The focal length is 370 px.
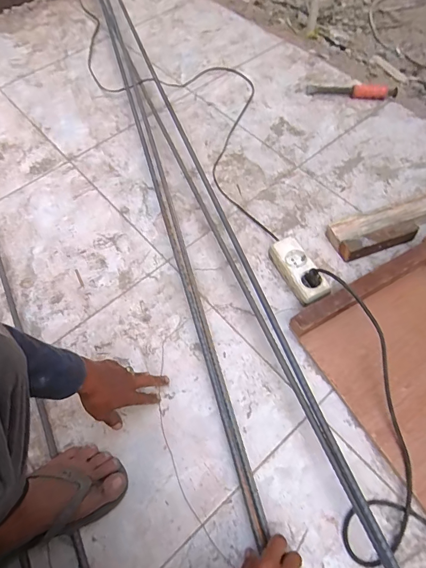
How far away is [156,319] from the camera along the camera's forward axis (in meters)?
0.71

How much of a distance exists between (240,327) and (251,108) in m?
0.64

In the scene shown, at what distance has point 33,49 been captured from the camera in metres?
1.19

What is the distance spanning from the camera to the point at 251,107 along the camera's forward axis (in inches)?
39.80

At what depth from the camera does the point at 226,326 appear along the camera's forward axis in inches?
27.48

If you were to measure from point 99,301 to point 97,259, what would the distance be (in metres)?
0.10

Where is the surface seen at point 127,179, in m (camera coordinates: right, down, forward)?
(-0.207, -0.252, 0.890)

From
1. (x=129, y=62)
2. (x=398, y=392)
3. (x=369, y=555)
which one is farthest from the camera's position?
(x=129, y=62)

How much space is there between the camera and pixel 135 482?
1.898ft

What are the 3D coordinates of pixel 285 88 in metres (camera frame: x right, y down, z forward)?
(0.203, -0.550, 1.041)

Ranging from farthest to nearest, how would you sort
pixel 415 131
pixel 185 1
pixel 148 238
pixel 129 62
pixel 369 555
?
1. pixel 185 1
2. pixel 129 62
3. pixel 415 131
4. pixel 148 238
5. pixel 369 555

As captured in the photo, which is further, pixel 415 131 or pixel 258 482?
pixel 415 131

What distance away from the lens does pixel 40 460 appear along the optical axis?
0.59 m

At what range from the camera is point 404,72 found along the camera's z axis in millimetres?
1176

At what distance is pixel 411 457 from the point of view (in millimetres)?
572

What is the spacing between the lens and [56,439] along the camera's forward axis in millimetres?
612

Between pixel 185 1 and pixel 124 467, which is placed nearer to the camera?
pixel 124 467

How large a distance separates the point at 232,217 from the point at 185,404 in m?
0.41

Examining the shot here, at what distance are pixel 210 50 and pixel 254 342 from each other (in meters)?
0.96

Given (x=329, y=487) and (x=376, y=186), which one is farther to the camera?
(x=376, y=186)

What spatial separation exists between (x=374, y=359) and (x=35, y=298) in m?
0.65

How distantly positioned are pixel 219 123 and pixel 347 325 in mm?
631

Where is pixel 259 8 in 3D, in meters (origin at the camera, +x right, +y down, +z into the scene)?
(0.169, -1.011, 1.356)
